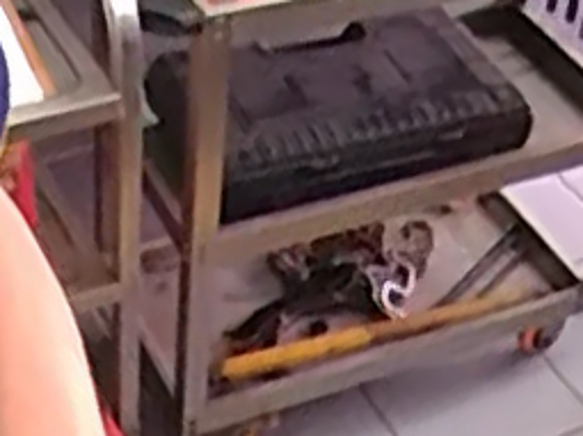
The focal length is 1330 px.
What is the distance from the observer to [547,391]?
2125mm

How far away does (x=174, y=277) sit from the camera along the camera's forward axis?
66.49 inches

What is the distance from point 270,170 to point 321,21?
0.246 m

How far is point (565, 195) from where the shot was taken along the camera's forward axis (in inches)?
96.06

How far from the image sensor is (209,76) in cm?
147.4

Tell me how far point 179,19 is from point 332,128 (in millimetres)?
407

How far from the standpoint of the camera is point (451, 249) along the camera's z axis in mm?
2235

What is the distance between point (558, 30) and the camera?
2.028 metres

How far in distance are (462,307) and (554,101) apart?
1.185 ft

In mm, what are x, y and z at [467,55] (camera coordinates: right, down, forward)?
(244, -225, 1849)

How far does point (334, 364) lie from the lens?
198.1 centimetres

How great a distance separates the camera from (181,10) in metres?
1.400

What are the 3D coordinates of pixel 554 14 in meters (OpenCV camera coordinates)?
(0.400, -0.310, 2.030)

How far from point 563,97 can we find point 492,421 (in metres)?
0.515

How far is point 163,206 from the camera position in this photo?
5.363 ft

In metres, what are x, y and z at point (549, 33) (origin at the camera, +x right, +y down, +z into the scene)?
(0.393, -0.282, 2.029)

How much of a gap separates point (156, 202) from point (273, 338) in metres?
0.451

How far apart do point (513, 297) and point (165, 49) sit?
2.329 ft
